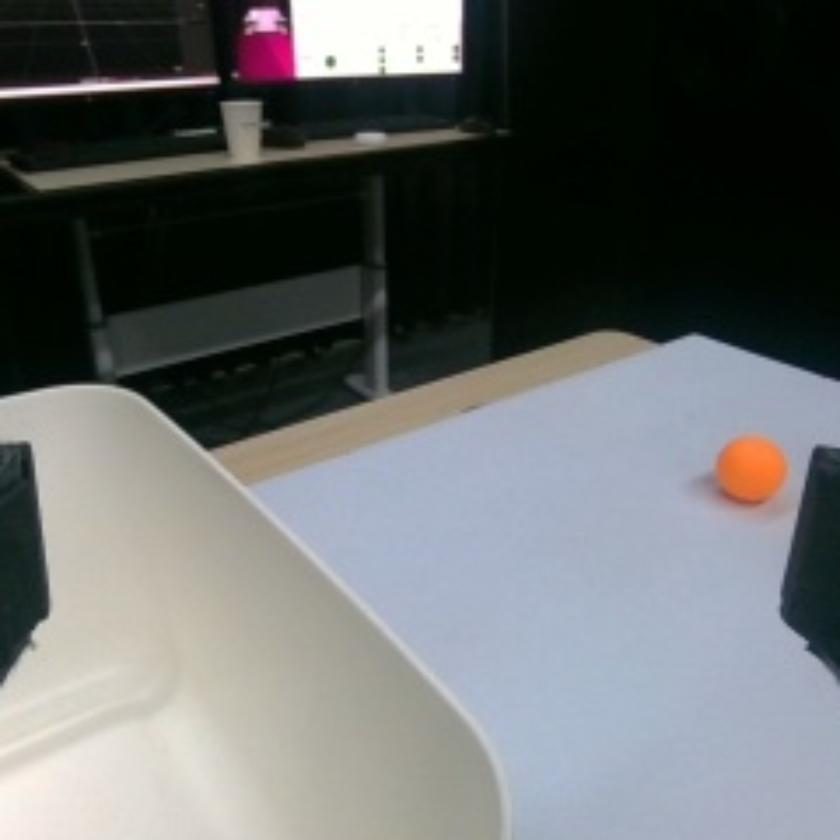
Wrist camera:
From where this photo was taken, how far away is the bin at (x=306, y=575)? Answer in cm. 21.1 cm
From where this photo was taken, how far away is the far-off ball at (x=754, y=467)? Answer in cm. 46.8 cm
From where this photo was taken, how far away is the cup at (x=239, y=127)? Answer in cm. 144.6 cm
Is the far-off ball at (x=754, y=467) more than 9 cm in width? No
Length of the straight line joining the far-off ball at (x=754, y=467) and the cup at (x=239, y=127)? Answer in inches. 48.4 in
